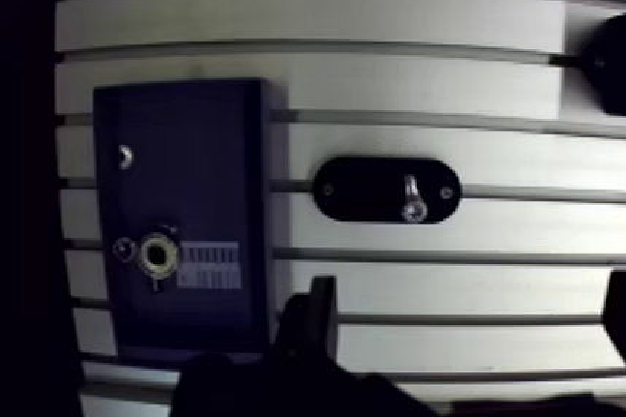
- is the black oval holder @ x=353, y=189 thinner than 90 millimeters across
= Yes.
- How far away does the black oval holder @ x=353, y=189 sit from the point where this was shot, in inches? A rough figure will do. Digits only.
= 15
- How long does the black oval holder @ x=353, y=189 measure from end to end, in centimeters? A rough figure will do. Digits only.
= 11
